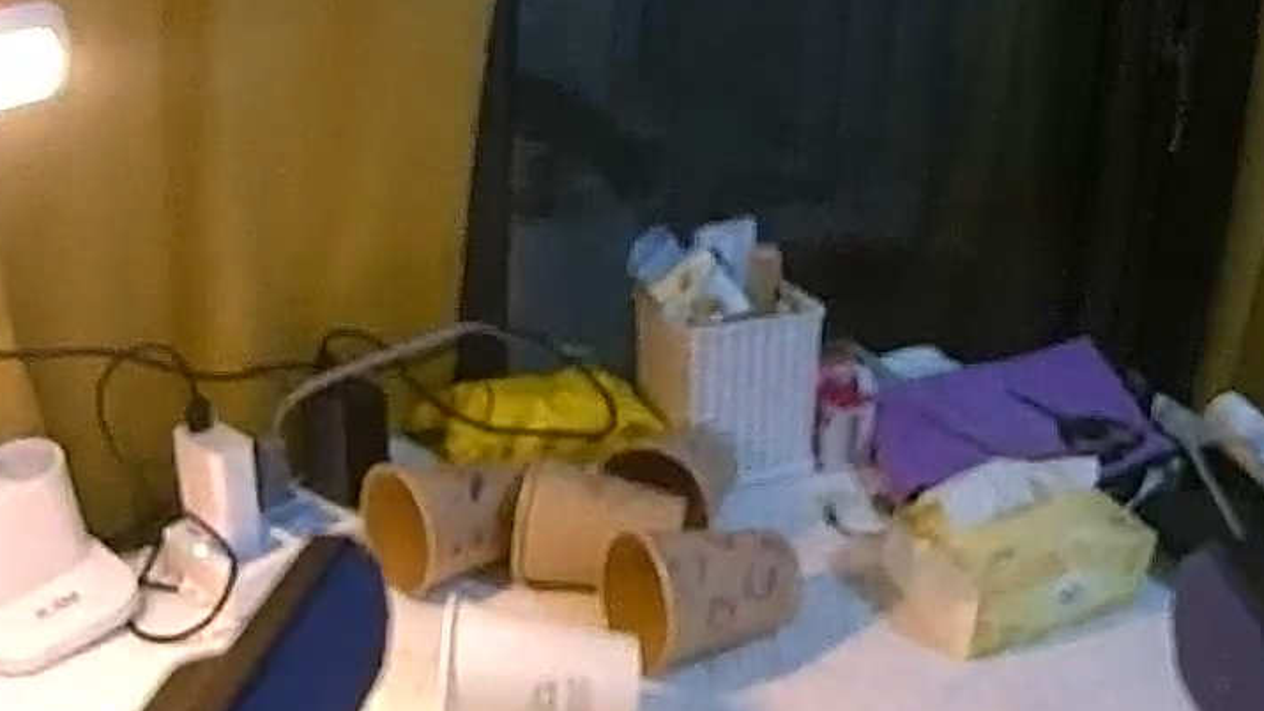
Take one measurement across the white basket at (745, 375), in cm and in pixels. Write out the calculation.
Physical size ≈ 11.4 cm
Opposite edges: (641, 385), (815, 380)
Size in the image = √((815 - 641)² + (385 - 380)²) = 174 px
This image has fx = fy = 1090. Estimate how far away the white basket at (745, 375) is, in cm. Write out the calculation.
Depth = focal length · physical size / size in the image = 1090 · 11.4 / 174 = 71.4 cm
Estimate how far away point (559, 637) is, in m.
0.426
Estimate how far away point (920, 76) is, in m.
1.153
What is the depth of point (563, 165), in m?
0.818
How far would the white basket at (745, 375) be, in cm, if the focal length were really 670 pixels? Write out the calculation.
Depth = focal length · physical size / size in the image = 670 · 11.4 / 174 = 43.9 cm
